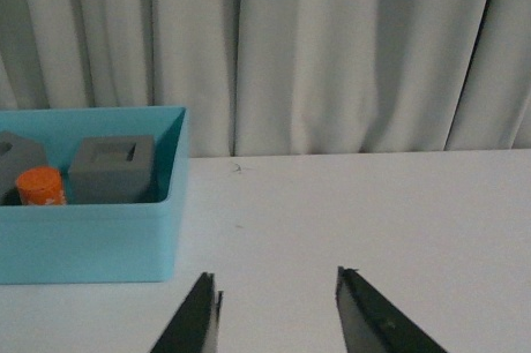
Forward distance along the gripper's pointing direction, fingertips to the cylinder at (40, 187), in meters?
0.336 meters
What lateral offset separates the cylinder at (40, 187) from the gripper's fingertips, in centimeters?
19.8 centimeters left
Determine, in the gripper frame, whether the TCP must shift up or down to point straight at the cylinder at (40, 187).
down
